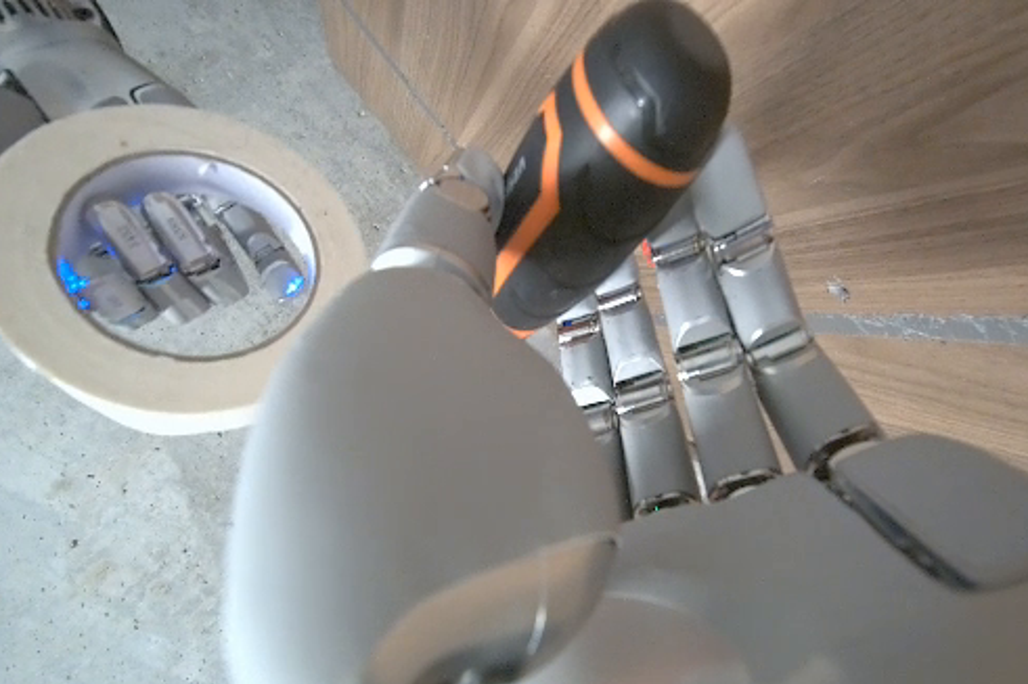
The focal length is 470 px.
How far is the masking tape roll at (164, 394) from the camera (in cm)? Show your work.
Physical span: about 11.1 cm
Edge pixels: (54, 382), (246, 126)
Span in pixels = sqrt((246 - 54)^2 + (382 - 126)^2) = 320 px
Distance = focal length * physical span / span in pixels = 470 * 11.1 / 320 = 16.3 cm
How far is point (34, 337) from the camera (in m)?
0.143
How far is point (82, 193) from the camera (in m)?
0.162
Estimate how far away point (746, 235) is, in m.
0.108
